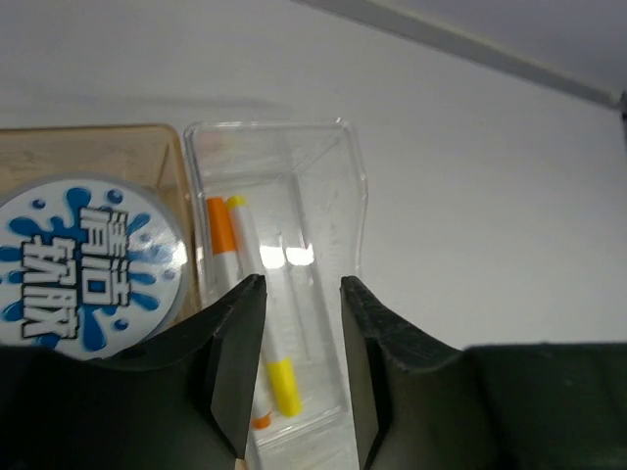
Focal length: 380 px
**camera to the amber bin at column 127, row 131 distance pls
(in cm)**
It's roughly 13.8 centimeters from the lens.

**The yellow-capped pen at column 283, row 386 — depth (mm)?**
202 millimeters or so.

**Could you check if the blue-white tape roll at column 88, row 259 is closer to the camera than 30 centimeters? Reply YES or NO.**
YES

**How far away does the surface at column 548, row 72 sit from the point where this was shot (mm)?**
Maybe 395 millimeters.

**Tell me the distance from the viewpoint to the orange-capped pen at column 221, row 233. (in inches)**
It's roughly 7.9 inches from the lens.

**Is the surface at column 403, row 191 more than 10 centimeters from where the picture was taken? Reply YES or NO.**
YES

